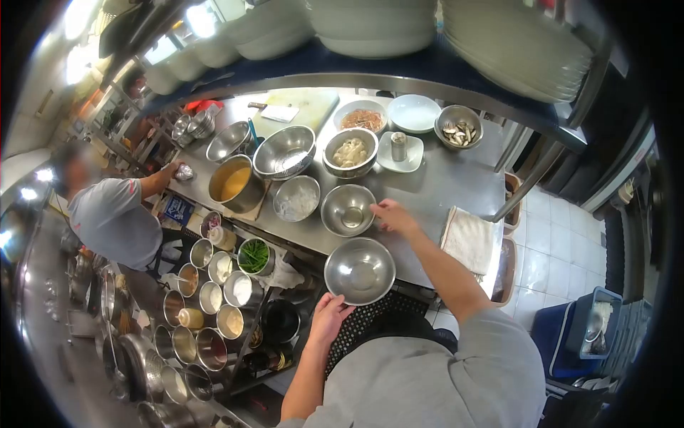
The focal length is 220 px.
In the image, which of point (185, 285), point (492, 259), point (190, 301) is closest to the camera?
point (492, 259)

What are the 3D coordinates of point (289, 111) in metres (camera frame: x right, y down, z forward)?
(-0.191, -0.473, 0.897)

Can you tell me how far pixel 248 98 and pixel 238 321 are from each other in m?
1.225

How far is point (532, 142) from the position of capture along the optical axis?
97.3cm

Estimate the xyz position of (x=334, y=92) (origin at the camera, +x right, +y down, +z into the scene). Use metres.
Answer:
(0.017, -0.576, 0.903)

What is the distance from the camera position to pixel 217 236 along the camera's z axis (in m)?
0.642

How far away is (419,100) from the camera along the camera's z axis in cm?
70.5

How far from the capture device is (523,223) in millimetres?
1205

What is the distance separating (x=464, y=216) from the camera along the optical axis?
54.5 cm

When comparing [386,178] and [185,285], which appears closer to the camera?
[386,178]

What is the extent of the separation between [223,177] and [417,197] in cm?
69.3

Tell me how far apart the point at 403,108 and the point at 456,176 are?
32.4 centimetres

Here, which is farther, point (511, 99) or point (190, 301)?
point (190, 301)

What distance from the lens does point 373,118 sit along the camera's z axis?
2.536 ft

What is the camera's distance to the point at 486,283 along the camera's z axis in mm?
477

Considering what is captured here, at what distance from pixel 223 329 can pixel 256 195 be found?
49.8 cm

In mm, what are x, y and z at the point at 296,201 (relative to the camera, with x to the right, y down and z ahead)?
(-115, -48, 718)

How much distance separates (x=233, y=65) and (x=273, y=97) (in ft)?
2.041

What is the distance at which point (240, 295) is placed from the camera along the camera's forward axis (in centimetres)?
68.8

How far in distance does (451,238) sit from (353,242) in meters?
0.282

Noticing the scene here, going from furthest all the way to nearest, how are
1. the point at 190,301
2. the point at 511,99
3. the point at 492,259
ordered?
1. the point at 190,301
2. the point at 492,259
3. the point at 511,99

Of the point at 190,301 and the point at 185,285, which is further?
the point at 185,285

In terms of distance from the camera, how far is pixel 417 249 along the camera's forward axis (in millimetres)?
440
